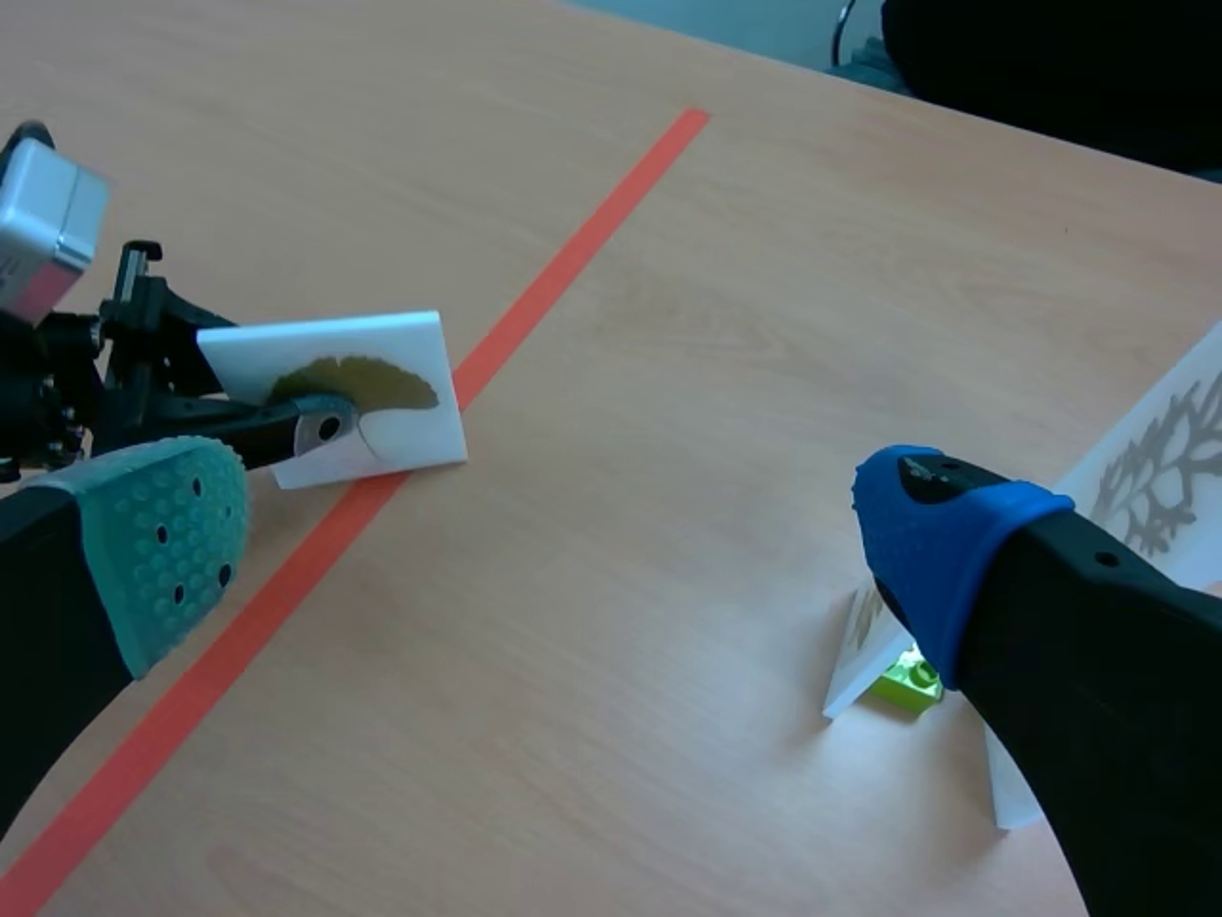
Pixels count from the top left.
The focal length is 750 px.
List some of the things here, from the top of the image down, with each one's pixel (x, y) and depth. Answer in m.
- green toy brick: [909, 682]; 0.296 m
- red tape strip: [75, 831]; 0.274 m

